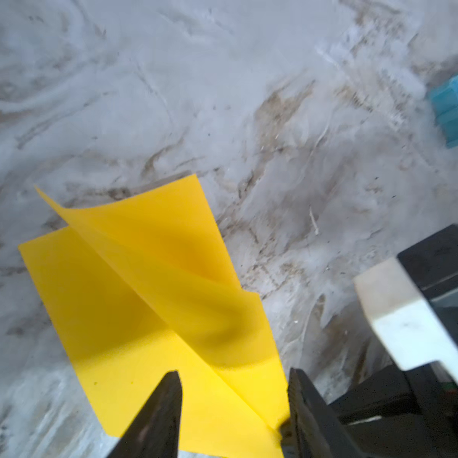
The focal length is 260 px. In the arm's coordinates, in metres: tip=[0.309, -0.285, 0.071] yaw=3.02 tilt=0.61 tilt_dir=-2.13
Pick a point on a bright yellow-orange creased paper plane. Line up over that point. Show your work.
Bright yellow-orange creased paper plane: pixel (150, 307)
Where the gripper would land: (206, 344)
Gap right in the picture ≈ -0.031 m
Gap up in the picture ≈ 0.020 m
Picture right, in the arm's axes = (cos(yaw), sin(yaw)) = (cos(3.02), sin(3.02)) = (-0.993, 0.121)
Picture up, in the arm's axes = (-sin(yaw), cos(yaw)) = (-0.121, -0.993)
Move = gap right * picture right + gap up * picture up = -0.031 * (-0.993, 0.121) + 0.020 * (-0.121, -0.993) = (0.028, -0.024) m
New position = tip + move = (0.309, -0.285) + (0.028, -0.024) = (0.337, -0.309) m
Distance to move = sqrt(0.028^2 + (-0.024)^2) = 0.037 m
Lined up already (within 0.02 m)? 0.037 >= 0.02, so no
